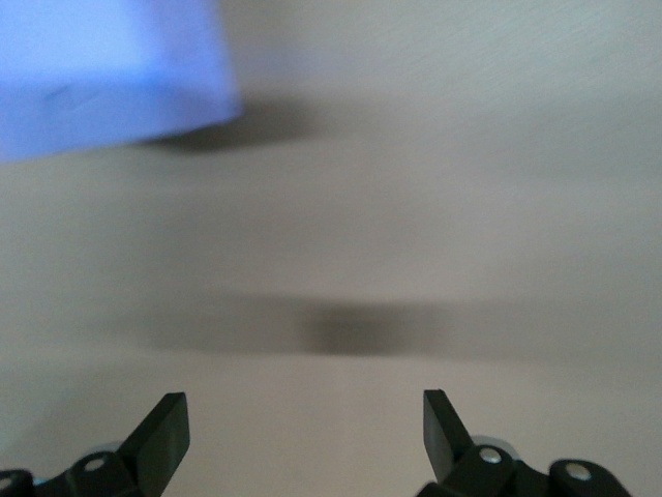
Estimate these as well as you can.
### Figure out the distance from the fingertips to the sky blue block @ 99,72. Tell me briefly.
It's 134 millimetres.

